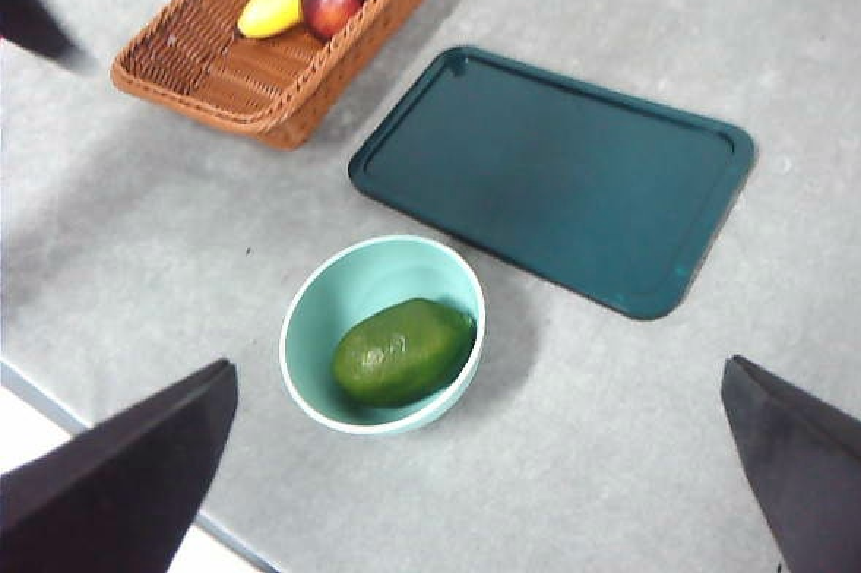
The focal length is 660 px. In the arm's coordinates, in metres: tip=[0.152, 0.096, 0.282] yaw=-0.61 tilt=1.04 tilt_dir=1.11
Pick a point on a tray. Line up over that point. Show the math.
Tray: at (556, 176)
Going straight down, the gripper lands: below the picture
Offset right in the picture ≈ -0.003 m
Offset up in the picture ≈ 0.259 m
Picture right, in the arm's axes = (cos(yaw), sin(yaw)) = (cos(-0.61), sin(-0.61)) = (0.820, -0.573)
Picture up, in the arm's axes = (-sin(yaw), cos(yaw)) = (0.573, 0.820)
Move = offset right × picture right + offset up × picture up = -0.003 × (0.820, -0.573) + 0.259 × (0.573, 0.820) = (0.146, 0.214) m
New position = tip + move = (0.152, 0.096) + (0.146, 0.214) = (0.298, 0.310) m
Distance to move = √(0.146² + 0.214²) = 0.259 m
Lined up to begin with (within 0.02 m)? 0.259 ≥ 0.02, so no
